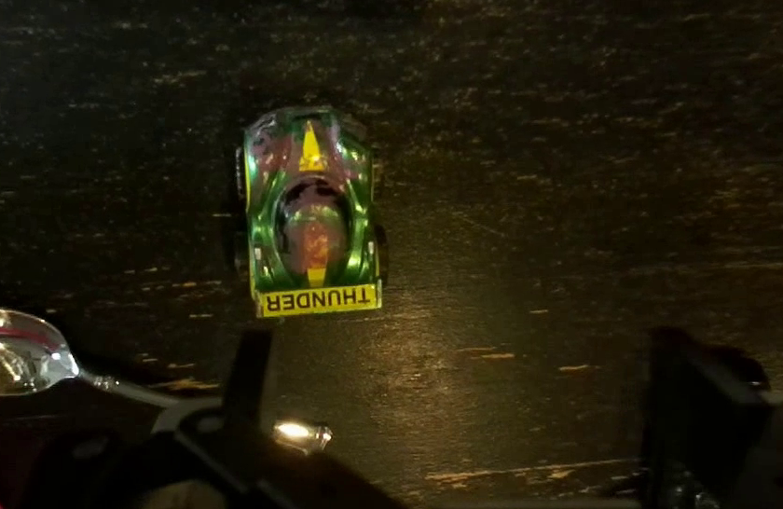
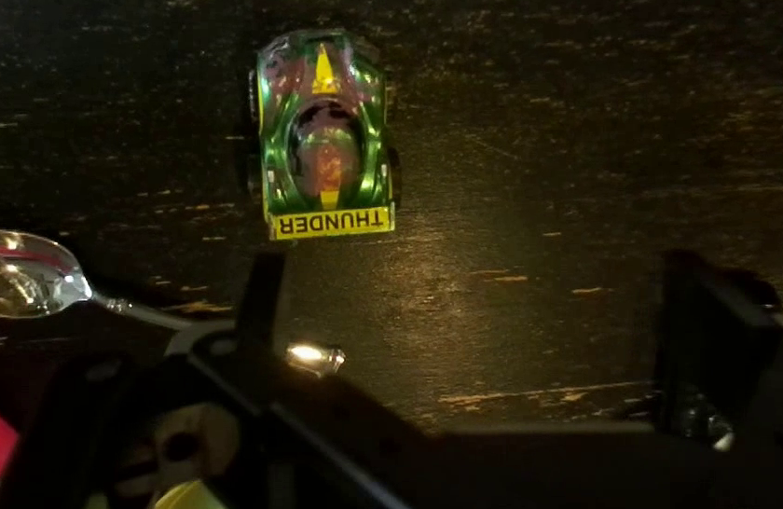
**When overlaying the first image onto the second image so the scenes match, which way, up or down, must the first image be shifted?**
up

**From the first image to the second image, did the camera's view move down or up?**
down

